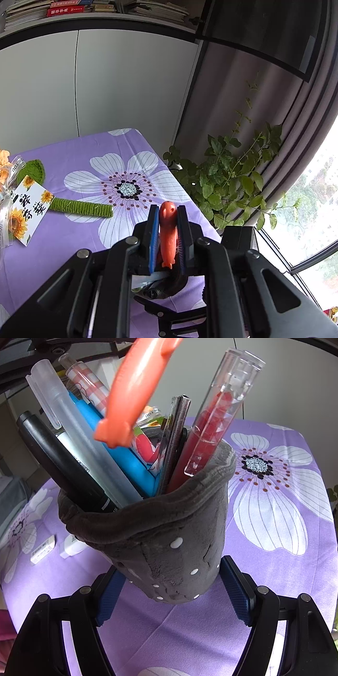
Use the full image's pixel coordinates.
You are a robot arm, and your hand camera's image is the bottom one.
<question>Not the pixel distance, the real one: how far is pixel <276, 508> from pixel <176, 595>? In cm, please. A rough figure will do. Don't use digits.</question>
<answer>Fourteen centimetres</answer>
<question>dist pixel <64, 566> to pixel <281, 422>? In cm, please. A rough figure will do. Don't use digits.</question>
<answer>Seventy centimetres</answer>
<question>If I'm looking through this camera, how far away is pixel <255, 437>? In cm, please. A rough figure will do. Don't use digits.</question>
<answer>Twenty-six centimetres</answer>
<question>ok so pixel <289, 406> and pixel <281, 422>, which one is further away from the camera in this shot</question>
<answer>Pixel <281, 422></answer>
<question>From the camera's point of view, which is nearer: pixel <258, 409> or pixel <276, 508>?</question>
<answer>Pixel <276, 508></answer>
